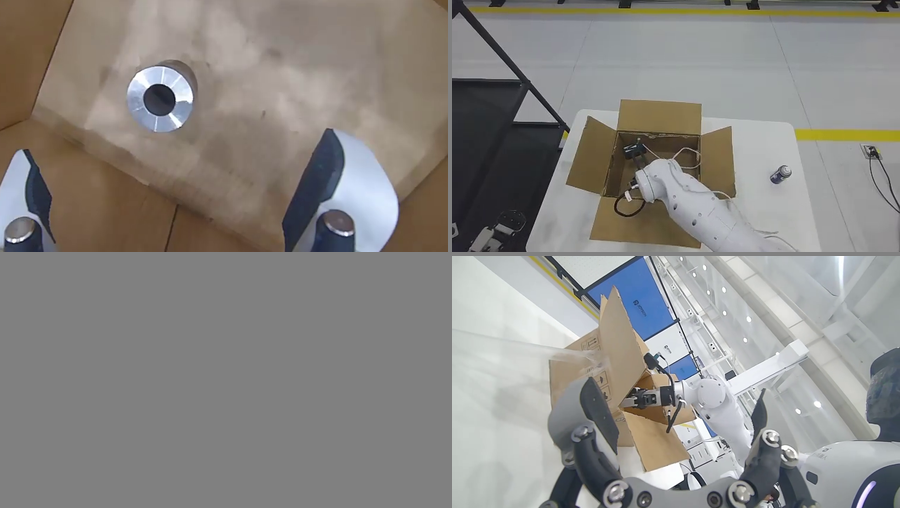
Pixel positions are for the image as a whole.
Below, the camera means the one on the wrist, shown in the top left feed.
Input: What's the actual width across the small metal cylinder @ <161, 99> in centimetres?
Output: Somewhere near 4.1 cm.
